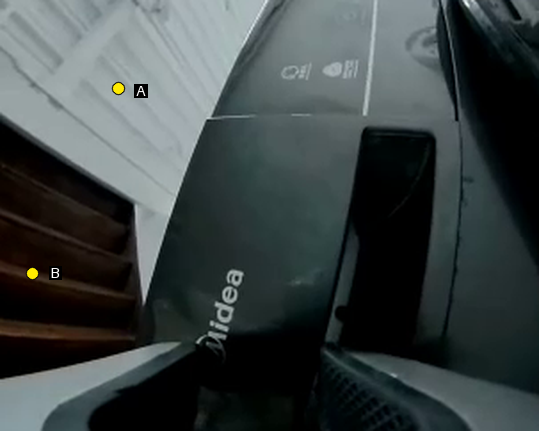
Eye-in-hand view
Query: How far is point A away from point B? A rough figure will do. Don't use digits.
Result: One hundred fifty-two centimetres.
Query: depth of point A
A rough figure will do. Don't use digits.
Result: One hundred eighty-five centimetres.
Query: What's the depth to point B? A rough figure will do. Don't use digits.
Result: One hundred eleven centimetres.
